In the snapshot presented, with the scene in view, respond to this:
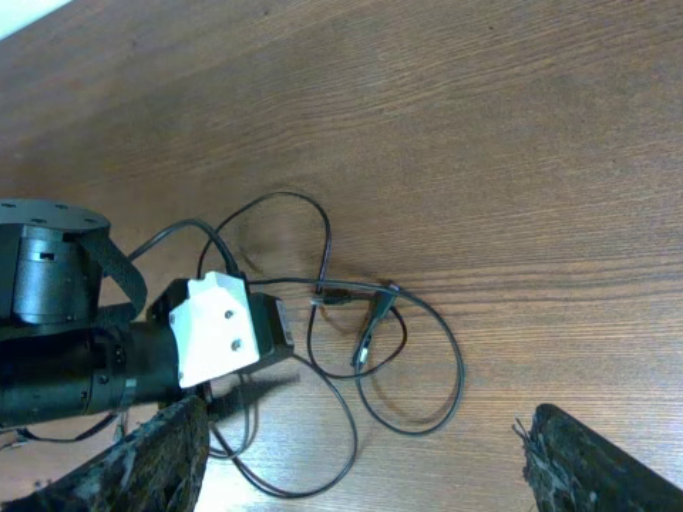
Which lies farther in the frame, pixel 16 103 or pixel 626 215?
pixel 16 103

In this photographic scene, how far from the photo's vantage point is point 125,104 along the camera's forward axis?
54.6 centimetres

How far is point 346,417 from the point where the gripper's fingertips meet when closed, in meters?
0.337

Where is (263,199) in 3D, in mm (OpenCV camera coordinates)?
(-74, -55, 454)

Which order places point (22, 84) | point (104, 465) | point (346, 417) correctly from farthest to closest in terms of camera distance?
point (22, 84), point (346, 417), point (104, 465)

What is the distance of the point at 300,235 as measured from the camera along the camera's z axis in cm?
43.5

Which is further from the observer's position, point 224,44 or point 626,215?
point 224,44

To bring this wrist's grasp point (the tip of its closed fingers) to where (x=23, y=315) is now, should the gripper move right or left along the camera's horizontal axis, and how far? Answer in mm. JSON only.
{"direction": "left", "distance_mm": 163}

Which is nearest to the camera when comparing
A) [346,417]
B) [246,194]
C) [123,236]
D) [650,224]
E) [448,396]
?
[650,224]

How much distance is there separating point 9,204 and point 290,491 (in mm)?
338

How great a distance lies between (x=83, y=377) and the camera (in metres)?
0.270

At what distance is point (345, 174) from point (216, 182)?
5.80 inches

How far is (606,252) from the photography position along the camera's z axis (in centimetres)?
31.6

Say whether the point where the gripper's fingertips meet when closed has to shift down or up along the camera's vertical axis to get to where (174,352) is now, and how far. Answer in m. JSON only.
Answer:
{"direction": "down", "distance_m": 0.027}

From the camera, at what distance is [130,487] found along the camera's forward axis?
67 millimetres

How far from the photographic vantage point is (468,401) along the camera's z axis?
362 millimetres

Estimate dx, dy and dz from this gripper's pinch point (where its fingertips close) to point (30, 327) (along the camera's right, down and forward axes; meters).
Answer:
(-0.161, 0.001, 0.146)

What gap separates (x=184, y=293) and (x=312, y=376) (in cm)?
16.2

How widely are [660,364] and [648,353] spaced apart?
1.1 centimetres

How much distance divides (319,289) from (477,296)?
0.469 ft

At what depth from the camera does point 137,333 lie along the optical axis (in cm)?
29.8

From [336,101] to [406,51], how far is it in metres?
0.075

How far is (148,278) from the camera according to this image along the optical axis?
1.728 ft

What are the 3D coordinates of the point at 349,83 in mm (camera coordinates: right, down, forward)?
(8, -155, 412)

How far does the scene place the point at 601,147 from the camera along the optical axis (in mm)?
318

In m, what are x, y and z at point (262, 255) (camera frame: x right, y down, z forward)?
(-0.076, -0.001, 0.455)
